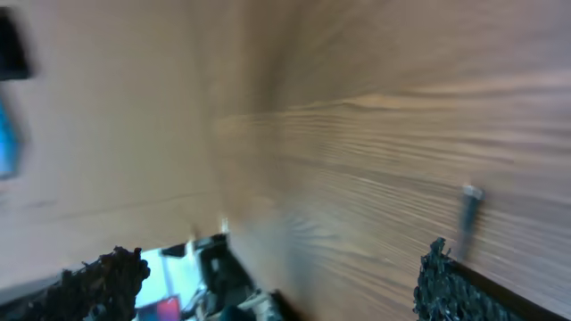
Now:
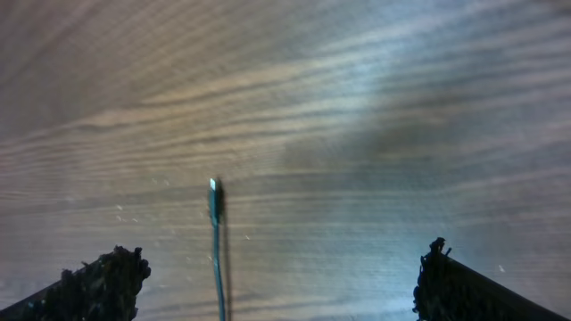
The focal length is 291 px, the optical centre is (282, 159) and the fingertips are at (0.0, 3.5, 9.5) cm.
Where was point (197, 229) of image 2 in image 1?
[437, 226]
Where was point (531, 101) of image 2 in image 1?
out of view
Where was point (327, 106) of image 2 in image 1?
out of view
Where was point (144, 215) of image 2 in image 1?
[387, 194]
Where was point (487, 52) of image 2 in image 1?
out of view
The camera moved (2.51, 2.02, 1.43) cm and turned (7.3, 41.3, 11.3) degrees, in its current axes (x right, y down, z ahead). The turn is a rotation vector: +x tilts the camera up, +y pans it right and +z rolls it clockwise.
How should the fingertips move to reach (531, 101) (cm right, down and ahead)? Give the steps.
Match in image 1: out of view, so can't triangulate
Depth ≈ 14.4 cm
Right of the camera ≈ 12.5 cm
Down from the camera ≈ -2.9 cm
From the fingertips = (right, down, depth) − fingertips = (12.5, -2.9, 14.4) − (0.0, 3.5, 9.5) = (12.5, -6.4, 4.9) cm
If I closed now, would that point be between the fingertips? no
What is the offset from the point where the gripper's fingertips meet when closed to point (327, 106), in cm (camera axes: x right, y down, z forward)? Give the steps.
Match in image 1: out of view, so can't triangulate
Depth ≈ 18.0 cm
Right of the camera = (x − centre x) × depth ÷ focal length = (327 − 282) × 18.0 ÷ 291 = 2.8 cm
Down from the camera = (y − centre y) × depth ÷ focal length = (106 − 159) × 18.0 ÷ 291 = -3.3 cm
From the fingertips = (right, down, depth) − fingertips = (2.8, -3.3, 18.0) − (0.0, 3.5, 9.5) = (2.8, -6.8, 8.5) cm
If I closed now, would that point be between the fingertips? no
